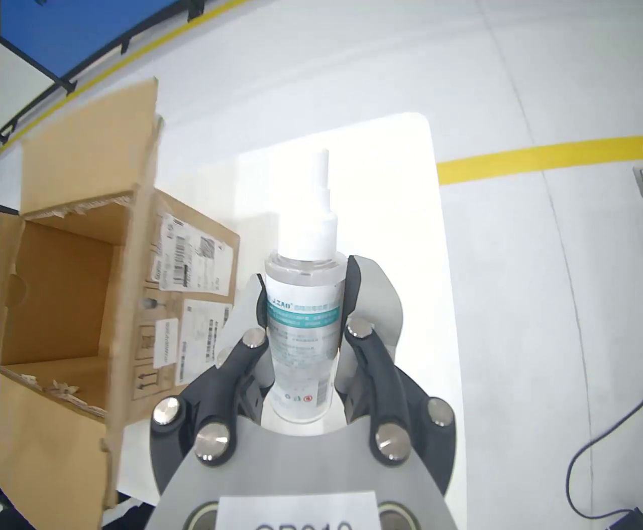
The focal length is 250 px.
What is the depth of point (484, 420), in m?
0.686
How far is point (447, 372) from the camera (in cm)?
27.7
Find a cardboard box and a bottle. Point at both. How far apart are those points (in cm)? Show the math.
Cardboard box: pixel (106, 262), depth ≈ 49.2 cm
Bottle: pixel (307, 269), depth ≈ 9.5 cm
Difference in the image plane ≈ 42.7 cm
Depth difference = 49.2 - 9.5 = 39.7 cm
Total distance = √(difference in the image plane² + depth difference²) = √(42.7² + 39.7²) = 58.3 cm
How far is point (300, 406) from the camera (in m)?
0.122
